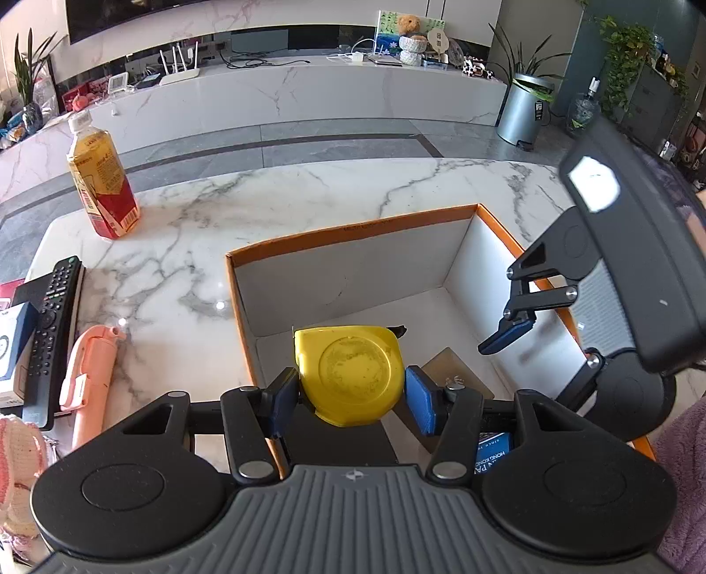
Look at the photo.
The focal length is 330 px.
- camera to the surface at (361, 240) distance pls
- roughly 247 millimeters
- For this image, is the camera closer to the surface at (508, 389) or not, when compared with the surface at (556, 159)? Write 1 for yes and 0 for no.
- 1
- I'd like the distance from the camera to the surface at (131, 294).
- roughly 316 millimeters
- Let me know whether the surface at (550, 55) is farther from the camera than 3500 millimeters. Write 1 for yes and 0 for no.
- 0
- camera to the surface at (170, 75) distance pls
- roughly 1150 millimeters
- the surface at (248, 299) further than 550 millimeters from cam
Write 1 for yes and 0 for no.
- 0
